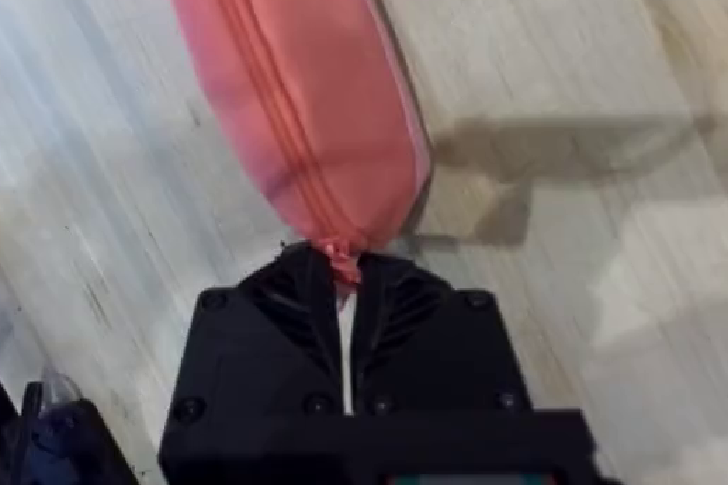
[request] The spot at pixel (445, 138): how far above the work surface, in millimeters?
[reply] 0 mm
